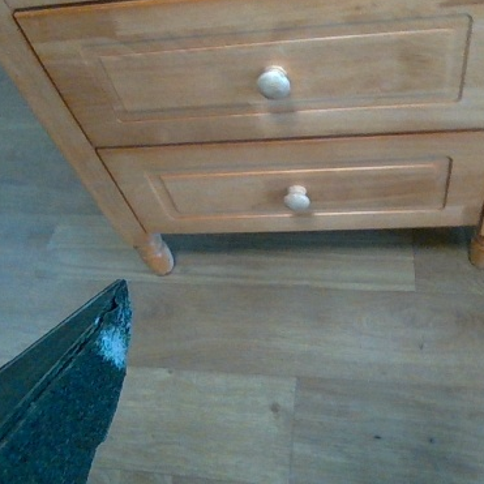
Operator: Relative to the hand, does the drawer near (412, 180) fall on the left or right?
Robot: right
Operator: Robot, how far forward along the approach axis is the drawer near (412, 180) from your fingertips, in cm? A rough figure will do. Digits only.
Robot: 37
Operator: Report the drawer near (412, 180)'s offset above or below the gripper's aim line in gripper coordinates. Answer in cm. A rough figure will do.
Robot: down by 19
